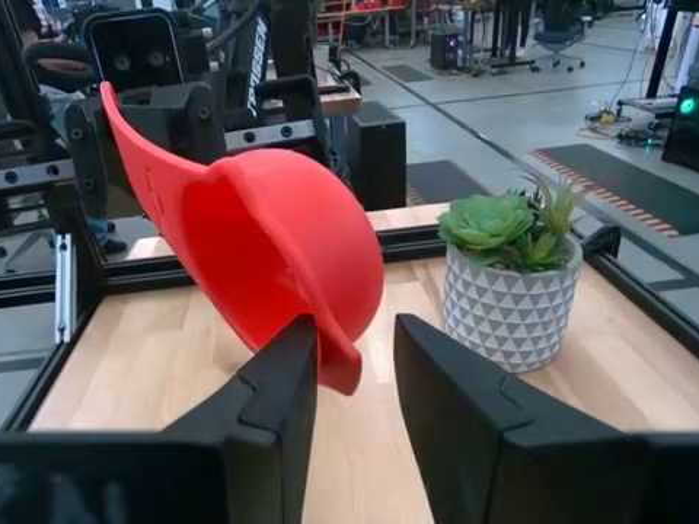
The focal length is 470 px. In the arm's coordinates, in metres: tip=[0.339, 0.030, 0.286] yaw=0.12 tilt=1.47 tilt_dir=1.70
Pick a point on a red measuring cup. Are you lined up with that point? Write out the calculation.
Red measuring cup: at (251, 240)
Going straight down, the gripper lands at: (365, 353)
Gap right in the image ≈ -0.030 m
Gap up in the image ≈ 0.041 m
Image right, in the arm's axes = (cos(yaw), sin(yaw)) = (cos(0.12), sin(0.12)) = (0.993, 0.120)
Image up, in the arm's axes = (-sin(yaw), cos(yaw)) = (-0.120, 0.993)
Move = gap right × image right + gap up × image up = -0.030 × (0.993, 0.120) + 0.041 × (-0.120, 0.993) = (-0.035, 0.037) m
Goal = tip + move = (0.339, 0.030) + (-0.035, 0.037) = (0.304, 0.067) m
Length of the move = √((-0.035)² + 0.037²) = 0.051 m
Lined up (within 0.02 m)? 0.051 ≥ 0.02, so no
